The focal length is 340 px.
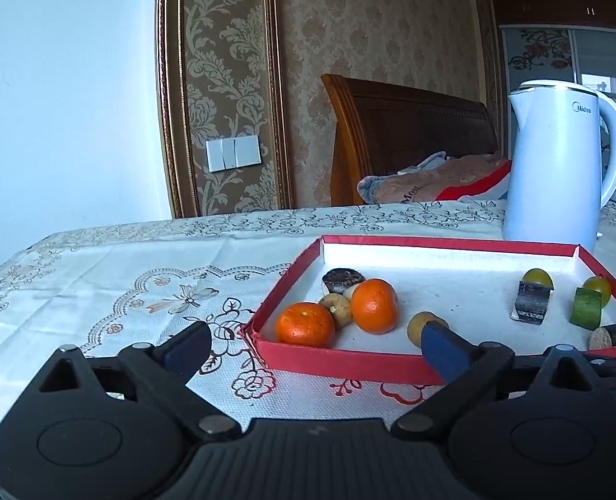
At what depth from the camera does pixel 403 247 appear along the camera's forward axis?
36.2cm

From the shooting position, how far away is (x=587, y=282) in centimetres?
24.0

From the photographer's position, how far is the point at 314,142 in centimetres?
121.5

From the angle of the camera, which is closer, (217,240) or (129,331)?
(129,331)

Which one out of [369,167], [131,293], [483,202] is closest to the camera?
[131,293]

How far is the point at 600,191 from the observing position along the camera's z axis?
0.331 metres

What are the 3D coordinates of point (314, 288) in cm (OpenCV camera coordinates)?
(0.6, 3.9, 34.1)

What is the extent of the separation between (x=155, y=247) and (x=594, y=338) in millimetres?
555

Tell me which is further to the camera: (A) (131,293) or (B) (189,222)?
(B) (189,222)

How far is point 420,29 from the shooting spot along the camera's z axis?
1.556m

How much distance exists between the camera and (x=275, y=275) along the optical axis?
380mm

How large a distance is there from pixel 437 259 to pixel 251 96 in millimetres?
817

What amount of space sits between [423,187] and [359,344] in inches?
36.61

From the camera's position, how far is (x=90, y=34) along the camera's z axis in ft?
2.034

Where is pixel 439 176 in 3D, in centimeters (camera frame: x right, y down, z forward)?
(51.5, -28.8, 123.6)

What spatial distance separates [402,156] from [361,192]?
360 mm

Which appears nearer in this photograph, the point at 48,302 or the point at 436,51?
the point at 48,302

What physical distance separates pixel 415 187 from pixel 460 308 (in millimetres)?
860

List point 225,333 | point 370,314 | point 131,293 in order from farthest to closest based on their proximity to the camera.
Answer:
1. point 131,293
2. point 225,333
3. point 370,314

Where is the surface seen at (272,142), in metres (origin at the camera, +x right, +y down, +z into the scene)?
(-0.115, -0.340, 1.035)

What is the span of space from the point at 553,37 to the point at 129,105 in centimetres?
374.8

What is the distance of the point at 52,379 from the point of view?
0.063m

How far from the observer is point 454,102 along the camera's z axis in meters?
1.830
